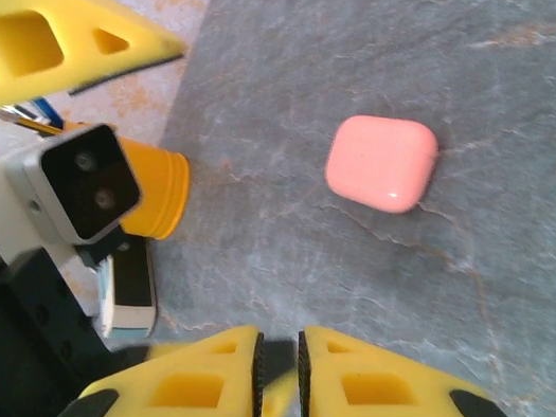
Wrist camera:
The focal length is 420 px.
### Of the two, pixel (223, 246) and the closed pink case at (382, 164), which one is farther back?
Pixel (223, 246)

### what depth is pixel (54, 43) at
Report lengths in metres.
About 0.081 metres

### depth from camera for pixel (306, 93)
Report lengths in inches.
About 11.2 inches

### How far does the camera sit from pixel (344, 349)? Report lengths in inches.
About 3.1 inches

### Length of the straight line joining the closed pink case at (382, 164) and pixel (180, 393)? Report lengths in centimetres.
About 14.7 centimetres

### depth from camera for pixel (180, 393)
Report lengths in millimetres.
About 74 millimetres

